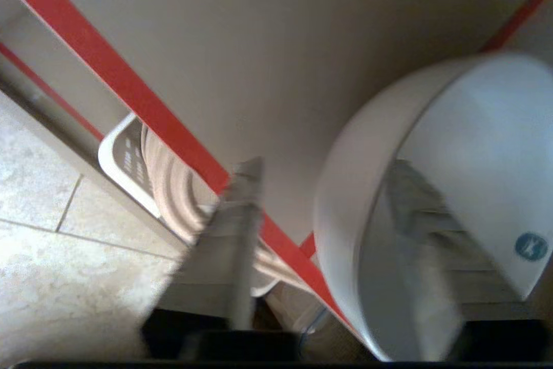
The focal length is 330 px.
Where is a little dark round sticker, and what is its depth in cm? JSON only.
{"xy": [531, 247], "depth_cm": 14.9}
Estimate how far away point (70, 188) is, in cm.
52.0
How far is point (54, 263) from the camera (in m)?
0.533
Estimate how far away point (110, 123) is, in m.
0.468
